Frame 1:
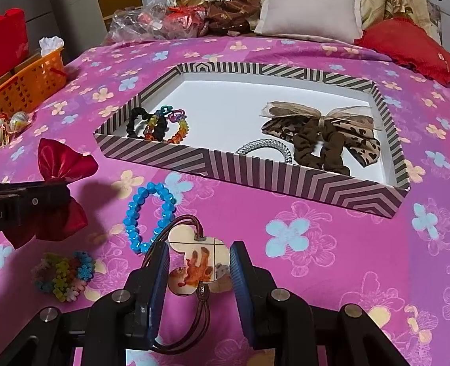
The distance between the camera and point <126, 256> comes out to 0.182 meters.
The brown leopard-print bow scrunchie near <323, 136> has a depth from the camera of 0.241 meters.
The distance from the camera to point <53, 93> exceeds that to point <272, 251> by 0.362 meters.
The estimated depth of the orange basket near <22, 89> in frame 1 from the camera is 0.435 meters.
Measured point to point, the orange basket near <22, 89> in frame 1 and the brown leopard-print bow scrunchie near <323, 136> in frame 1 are 0.679 meters apart.
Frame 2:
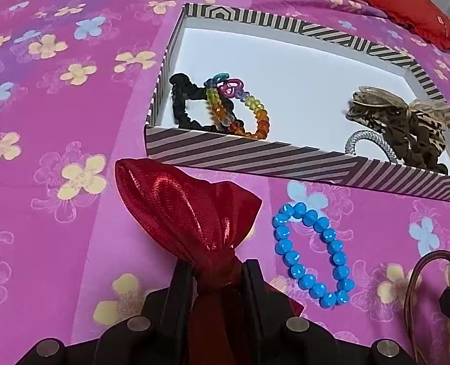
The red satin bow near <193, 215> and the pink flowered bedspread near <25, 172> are 0.157 meters apart.
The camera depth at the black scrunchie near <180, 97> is 0.225 meters.
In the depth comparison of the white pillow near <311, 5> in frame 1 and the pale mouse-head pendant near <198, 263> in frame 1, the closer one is the pale mouse-head pendant.
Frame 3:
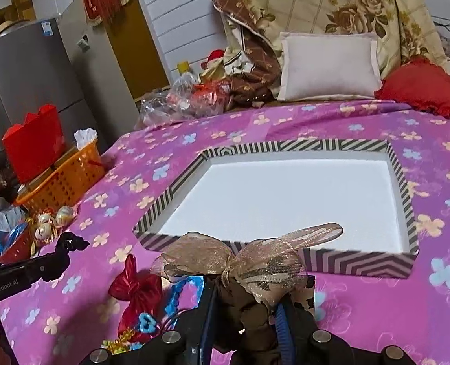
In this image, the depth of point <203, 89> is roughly 1.052 meters.
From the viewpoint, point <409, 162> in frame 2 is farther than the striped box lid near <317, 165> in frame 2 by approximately 0.048 meters.
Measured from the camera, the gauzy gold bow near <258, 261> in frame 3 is 0.113 meters away.
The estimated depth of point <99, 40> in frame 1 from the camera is 1.305 meters.
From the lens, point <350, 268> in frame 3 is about 0.185 meters away.
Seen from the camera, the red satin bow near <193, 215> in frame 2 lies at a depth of 0.115 meters.
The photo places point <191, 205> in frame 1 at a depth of 0.215 meters.
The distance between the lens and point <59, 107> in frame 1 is 0.422 meters.
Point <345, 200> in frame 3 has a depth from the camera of 0.281 meters.
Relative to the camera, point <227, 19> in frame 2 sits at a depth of 0.329 meters.
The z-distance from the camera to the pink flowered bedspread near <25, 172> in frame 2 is 0.189 meters.
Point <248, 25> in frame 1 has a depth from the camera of 0.812 meters.
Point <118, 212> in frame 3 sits 0.459 meters from the camera.
